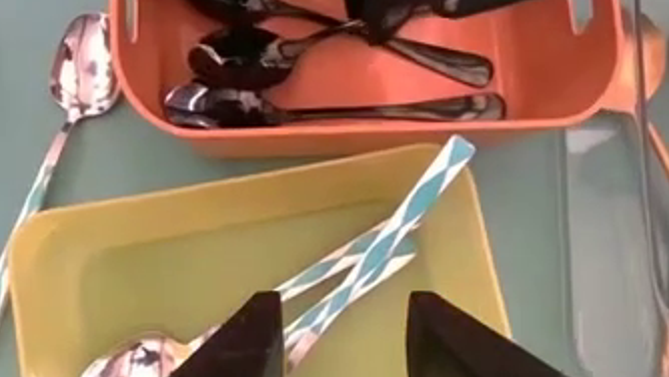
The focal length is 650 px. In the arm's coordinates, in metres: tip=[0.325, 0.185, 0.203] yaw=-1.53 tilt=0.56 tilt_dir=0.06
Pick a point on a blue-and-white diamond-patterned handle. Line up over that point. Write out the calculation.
Blue-and-white diamond-patterned handle: pixel (303, 331)
Where the gripper would land: (310, 344)
Gap right in the image ≈ -0.003 m
Gap up in the image ≈ 0.006 m
Image right, in the arm's axes = (cos(yaw), sin(yaw)) = (cos(-1.53), sin(-1.53)) = (0.041, -0.999)
Image up, in the arm's axes = (-sin(yaw), cos(yaw)) = (0.999, 0.041)
Move = gap right × image right + gap up × image up = -0.003 × (0.041, -0.999) + 0.006 × (0.999, 0.041) = (0.006, 0.003) m
Target = tip + move = (0.325, 0.185) + (0.006, 0.003) = (0.331, 0.188) m
Distance to move = √(0.006² + 0.003²) = 0.007 m
Already lined up (within 0.02 m)? 0.007 < 0.02, so yes
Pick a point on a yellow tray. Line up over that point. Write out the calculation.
Yellow tray: pixel (143, 261)
Where the gripper would land: (310, 344)
Gap right in the image ≈ -0.078 m
Gap up in the image ≈ 0.038 m
Image right, in the arm's axes = (cos(yaw), sin(yaw)) = (cos(-1.53), sin(-1.53)) = (0.041, -0.999)
Image up, in the arm's axes = (-sin(yaw), cos(yaw)) = (0.999, 0.041)
Move = gap right × image right + gap up × image up = -0.078 × (0.041, -0.999) + 0.038 × (0.999, 0.041) = (0.035, 0.079) m
Target = tip + move = (0.325, 0.185) + (0.035, 0.079) = (0.360, 0.264) m
Distance to move = √(0.035² + 0.079²) = 0.086 m
Already lined up (within 0.02 m)? 0.086 ≥ 0.02, so no
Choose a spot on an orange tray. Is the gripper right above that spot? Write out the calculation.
Orange tray: pixel (553, 55)
Where the gripper would land: (310, 344)
Gap right in the image ≈ 0.112 m
Gap up in the image ≈ 0.131 m
Image right, in the arm's axes = (cos(yaw), sin(yaw)) = (cos(-1.53), sin(-1.53)) = (0.041, -0.999)
Image up, in the arm's axes = (-sin(yaw), cos(yaw)) = (0.999, 0.041)
Move = gap right × image right + gap up × image up = 0.112 × (0.041, -0.999) + 0.131 × (0.999, 0.041) = (0.135, -0.107) m
Target = tip + move = (0.325, 0.185) + (0.135, -0.107) = (0.460, 0.078) m
Distance to move = √(0.135² + (-0.107)²) = 0.172 m
Lined up (within 0.02 m)? 0.172 ≥ 0.02, so no
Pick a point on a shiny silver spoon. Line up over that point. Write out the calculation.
Shiny silver spoon: pixel (81, 79)
Where the gripper would land: (310, 344)
Gap right in the image ≈ -0.110 m
Gap up in the image ≈ 0.126 m
Image right, in the arm's axes = (cos(yaw), sin(yaw)) = (cos(-1.53), sin(-1.53)) = (0.041, -0.999)
Image up, in the arm's axes = (-sin(yaw), cos(yaw)) = (0.999, 0.041)
Move = gap right × image right + gap up × image up = -0.110 × (0.041, -0.999) + 0.126 × (0.999, 0.041) = (0.121, 0.115) m
Target = tip + move = (0.325, 0.185) + (0.121, 0.115) = (0.446, 0.300) m
Distance to move = √(0.121² + 0.115²) = 0.167 m
Already lined up (within 0.02 m)? 0.167 ≥ 0.02, so no
